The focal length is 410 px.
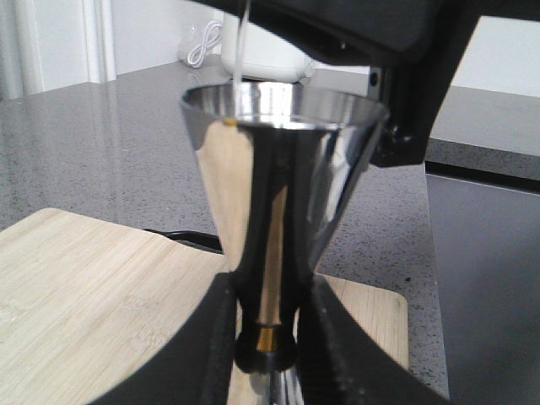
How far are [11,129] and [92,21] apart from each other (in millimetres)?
328

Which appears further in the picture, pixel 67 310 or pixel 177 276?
pixel 177 276

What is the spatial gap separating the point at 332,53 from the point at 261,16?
2.9cm

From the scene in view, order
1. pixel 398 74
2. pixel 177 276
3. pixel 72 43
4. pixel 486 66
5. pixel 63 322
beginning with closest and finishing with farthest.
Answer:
pixel 398 74 < pixel 63 322 < pixel 177 276 < pixel 72 43 < pixel 486 66

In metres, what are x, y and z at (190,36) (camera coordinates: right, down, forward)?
(-0.210, -0.388, 1.092)

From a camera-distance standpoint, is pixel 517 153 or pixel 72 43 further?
pixel 72 43

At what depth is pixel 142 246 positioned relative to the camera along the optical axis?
29.2cm

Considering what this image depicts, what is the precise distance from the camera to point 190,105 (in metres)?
0.094

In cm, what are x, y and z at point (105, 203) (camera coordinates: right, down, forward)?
(-15.1, 1.7, 38.3)

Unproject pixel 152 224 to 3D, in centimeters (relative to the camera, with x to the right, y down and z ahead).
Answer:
(-10.1, 3.3, 35.7)

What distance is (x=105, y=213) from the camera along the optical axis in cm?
36.8

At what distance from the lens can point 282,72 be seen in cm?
90.9

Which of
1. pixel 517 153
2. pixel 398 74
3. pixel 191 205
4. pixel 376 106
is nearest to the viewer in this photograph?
pixel 376 106

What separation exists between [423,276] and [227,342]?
27.4 cm

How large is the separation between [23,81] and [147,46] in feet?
1.115

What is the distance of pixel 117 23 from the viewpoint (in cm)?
85.3

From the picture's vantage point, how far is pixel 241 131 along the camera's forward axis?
0.074 m

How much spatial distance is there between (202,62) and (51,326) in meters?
0.941

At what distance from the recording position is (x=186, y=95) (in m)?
0.095

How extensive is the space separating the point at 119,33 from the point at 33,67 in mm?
222

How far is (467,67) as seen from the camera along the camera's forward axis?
112.6cm

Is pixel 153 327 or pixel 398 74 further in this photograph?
pixel 153 327

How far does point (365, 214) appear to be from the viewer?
0.408 m
